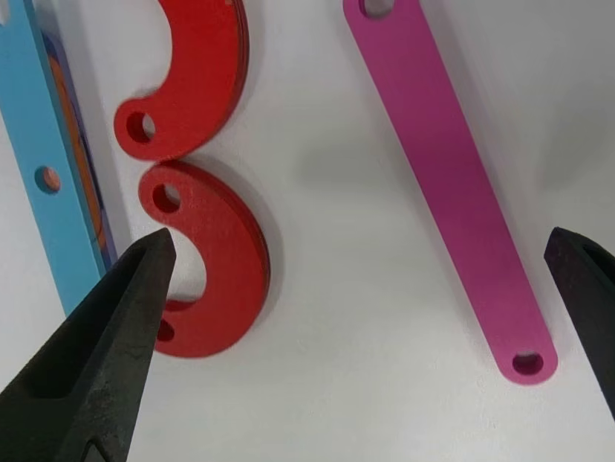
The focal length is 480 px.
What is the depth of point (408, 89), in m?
0.127
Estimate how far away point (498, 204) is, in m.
0.138
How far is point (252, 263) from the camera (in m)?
0.155
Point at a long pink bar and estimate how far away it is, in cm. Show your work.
Location: (393, 38)
Edge pixels: (426, 198), (486, 172)
Span in the image = √((486 - 426)² + (198 - 172)²) = 65 px
Real span ≈ 1.7 cm
Depth = focal length · real span / span in the image = 480 · 1.7 / 65 = 12.6 cm
